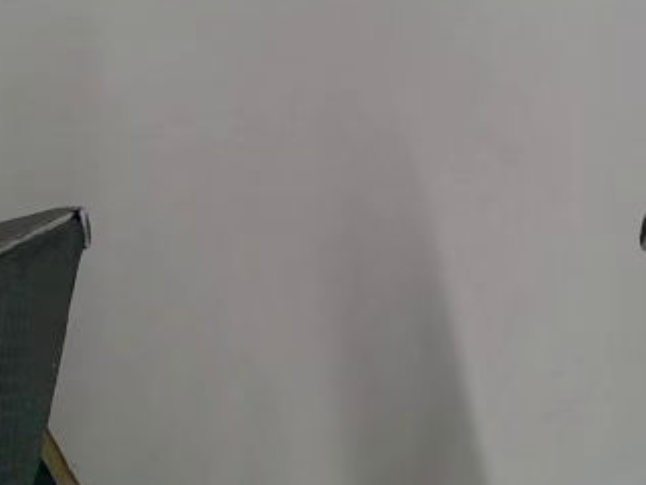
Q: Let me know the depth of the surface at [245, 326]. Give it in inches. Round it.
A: Around 6 inches.
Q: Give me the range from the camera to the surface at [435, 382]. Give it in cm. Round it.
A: About 15 centimeters.
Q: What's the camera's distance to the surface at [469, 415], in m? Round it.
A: 0.15 meters.
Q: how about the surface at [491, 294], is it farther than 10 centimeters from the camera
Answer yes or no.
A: Yes.
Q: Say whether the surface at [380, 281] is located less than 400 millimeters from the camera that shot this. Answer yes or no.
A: Yes.
